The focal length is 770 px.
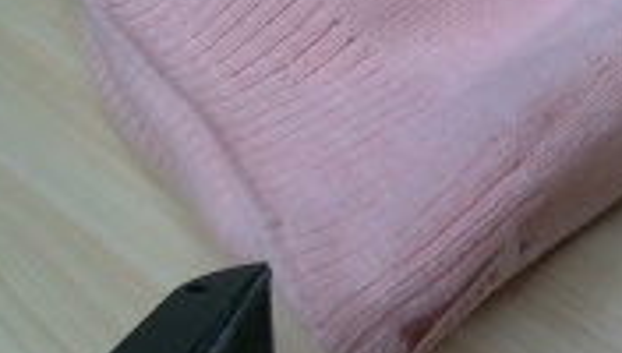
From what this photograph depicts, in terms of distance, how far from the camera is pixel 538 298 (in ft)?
0.471

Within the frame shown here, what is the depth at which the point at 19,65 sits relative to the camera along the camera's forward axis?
0.803ft

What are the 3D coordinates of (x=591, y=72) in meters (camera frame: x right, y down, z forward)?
(0.049, -0.018, 0.129)

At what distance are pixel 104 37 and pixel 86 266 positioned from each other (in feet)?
0.188

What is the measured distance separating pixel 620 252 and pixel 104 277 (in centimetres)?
11.6

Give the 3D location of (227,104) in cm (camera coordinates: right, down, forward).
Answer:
(-1.7, -1.6, 17.9)

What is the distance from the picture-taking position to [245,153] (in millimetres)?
170

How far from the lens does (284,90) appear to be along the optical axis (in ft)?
0.577

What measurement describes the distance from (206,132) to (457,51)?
59mm

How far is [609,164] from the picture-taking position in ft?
0.425

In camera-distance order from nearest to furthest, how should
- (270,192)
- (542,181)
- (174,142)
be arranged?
(542,181)
(270,192)
(174,142)

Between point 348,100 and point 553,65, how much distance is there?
49 millimetres

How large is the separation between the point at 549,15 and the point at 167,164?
3.71 inches

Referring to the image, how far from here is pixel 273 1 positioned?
0.188m

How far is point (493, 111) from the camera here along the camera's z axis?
131mm

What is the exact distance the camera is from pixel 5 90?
0.241 metres

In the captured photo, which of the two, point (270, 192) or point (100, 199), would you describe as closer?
point (270, 192)

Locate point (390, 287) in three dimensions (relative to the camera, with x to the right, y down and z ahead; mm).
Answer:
(13, 18, 125)

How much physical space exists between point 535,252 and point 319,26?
3.06 inches

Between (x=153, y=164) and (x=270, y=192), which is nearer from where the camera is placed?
(x=270, y=192)

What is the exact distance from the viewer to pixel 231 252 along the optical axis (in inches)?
6.52

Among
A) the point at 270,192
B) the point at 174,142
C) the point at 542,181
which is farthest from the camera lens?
the point at 174,142
